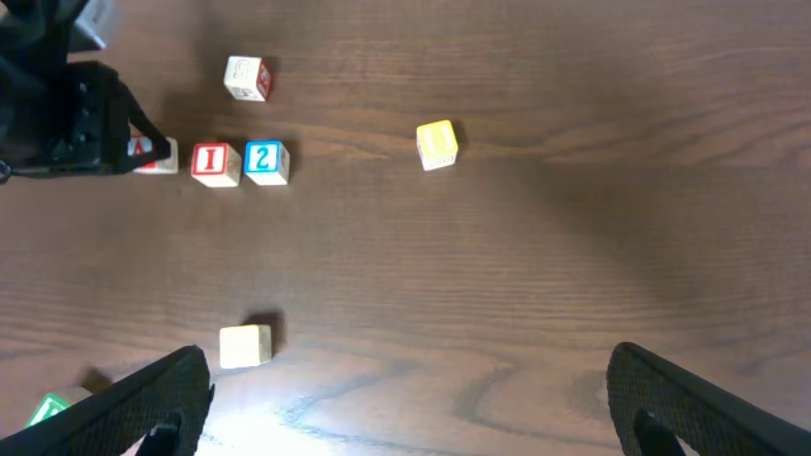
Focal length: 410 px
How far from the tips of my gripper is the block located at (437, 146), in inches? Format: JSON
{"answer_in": 11.0}
